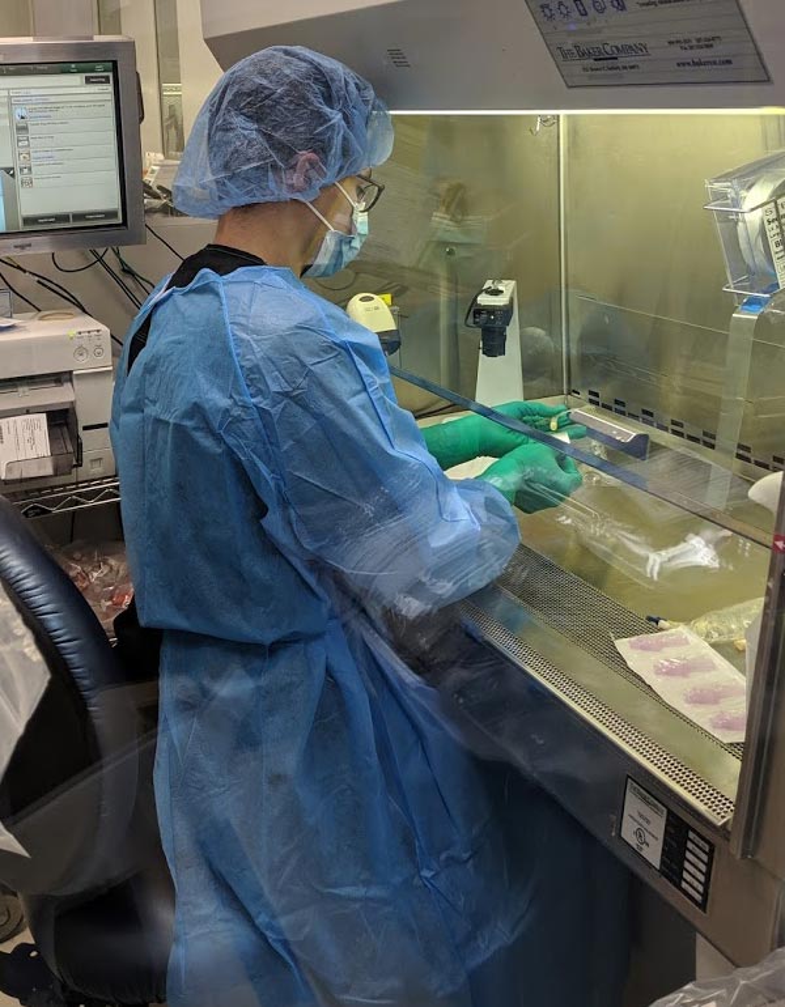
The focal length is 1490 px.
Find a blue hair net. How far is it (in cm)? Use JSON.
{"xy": [281, 132], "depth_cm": 181.6}
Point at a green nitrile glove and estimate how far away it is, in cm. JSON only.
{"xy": [492, 433], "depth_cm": 209.8}
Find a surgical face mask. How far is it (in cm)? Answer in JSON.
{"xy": [338, 242], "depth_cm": 192.8}
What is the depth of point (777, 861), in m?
1.46
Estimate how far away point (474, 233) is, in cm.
232.1
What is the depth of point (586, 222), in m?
2.20
